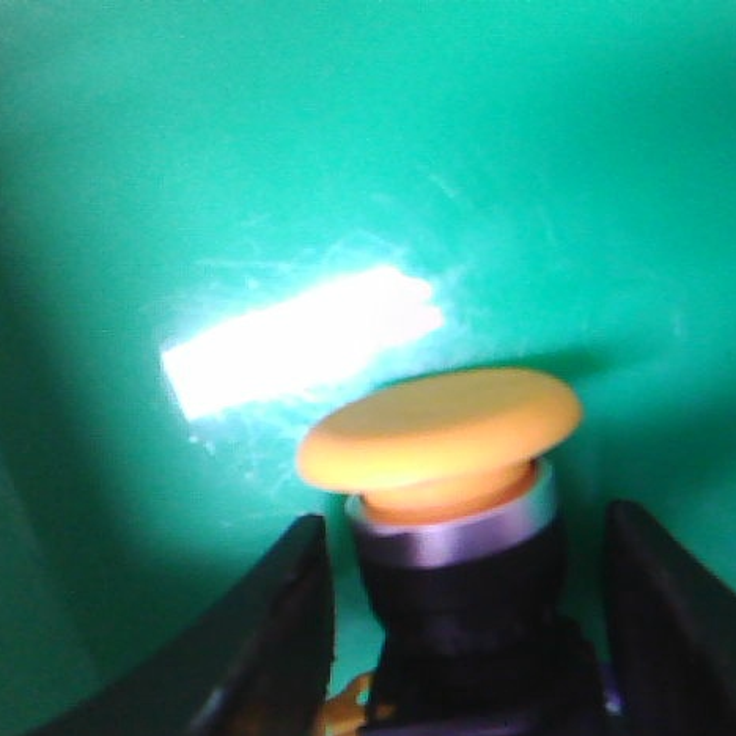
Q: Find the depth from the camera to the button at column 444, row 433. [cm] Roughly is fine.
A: Around 10 cm.
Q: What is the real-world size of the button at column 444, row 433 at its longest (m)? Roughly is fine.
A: Roughly 0.04 m.
